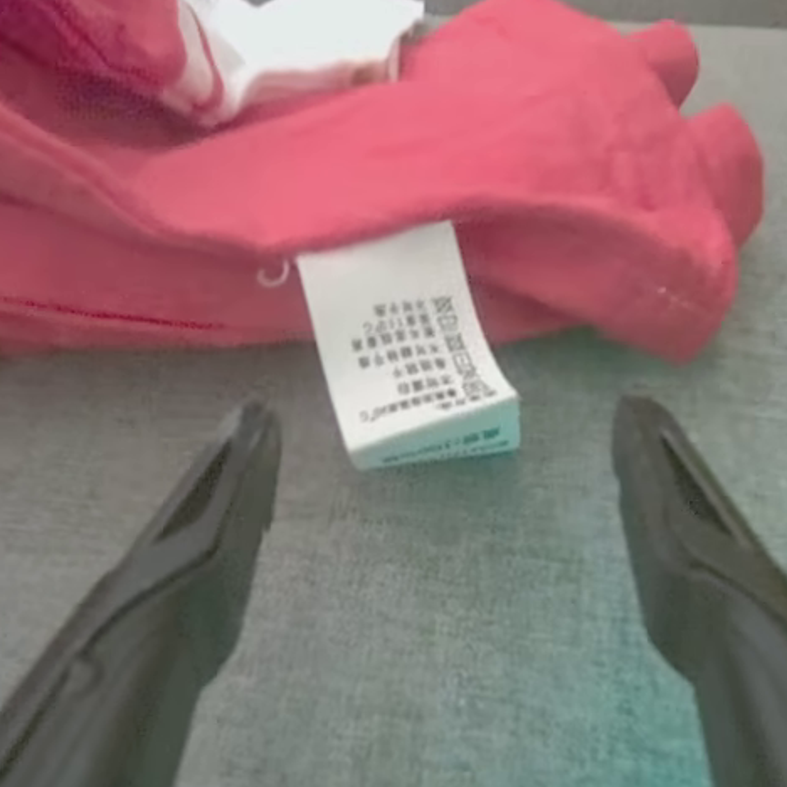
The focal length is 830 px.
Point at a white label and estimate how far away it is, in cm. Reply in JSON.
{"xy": [421, 392], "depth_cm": 12.1}
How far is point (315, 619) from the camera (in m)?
0.124
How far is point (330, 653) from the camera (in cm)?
12.1
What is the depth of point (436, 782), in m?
0.109
